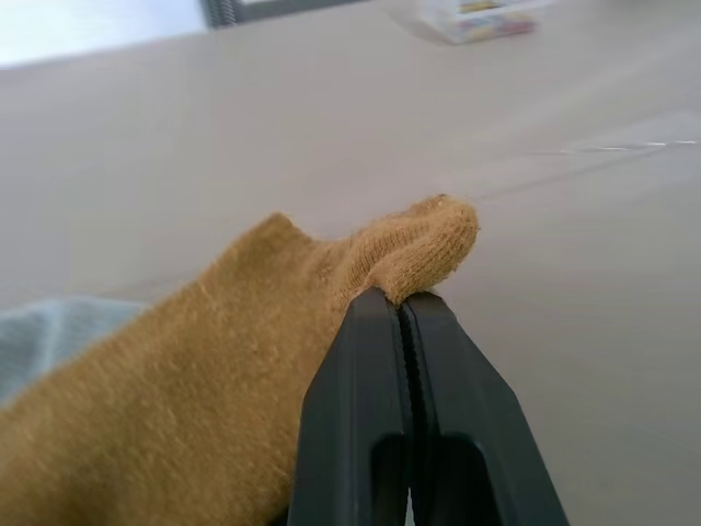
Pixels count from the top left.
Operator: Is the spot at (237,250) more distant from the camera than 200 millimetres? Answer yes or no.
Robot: no
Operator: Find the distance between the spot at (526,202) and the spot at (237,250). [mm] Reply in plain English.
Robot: The spot at (526,202) and the spot at (237,250) are 163 millimetres apart.
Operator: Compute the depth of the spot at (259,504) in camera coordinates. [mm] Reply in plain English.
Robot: Relative to the camera, the spot at (259,504) sits at a depth of 84 millimetres.
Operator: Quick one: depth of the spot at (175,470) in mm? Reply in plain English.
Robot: The camera's distance to the spot at (175,470) comes out to 89 millimetres.
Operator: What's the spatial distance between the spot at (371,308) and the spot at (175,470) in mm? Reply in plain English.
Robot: Between the spot at (371,308) and the spot at (175,470), the distance is 54 millimetres.
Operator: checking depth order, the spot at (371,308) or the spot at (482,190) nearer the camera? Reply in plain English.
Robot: Between the spot at (371,308) and the spot at (482,190), the one that comes first in depth is the spot at (371,308).
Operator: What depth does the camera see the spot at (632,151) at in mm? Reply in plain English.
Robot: The camera is separated from the spot at (632,151) by 247 millimetres.
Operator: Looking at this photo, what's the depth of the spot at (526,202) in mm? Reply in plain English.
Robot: The spot at (526,202) appears at a camera distance of 229 millimetres.
